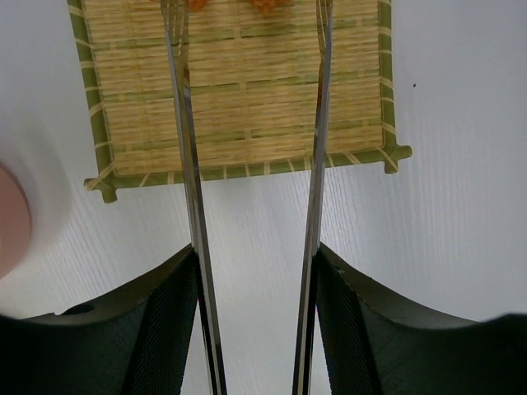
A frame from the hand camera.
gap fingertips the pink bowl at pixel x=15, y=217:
18.4 centimeters
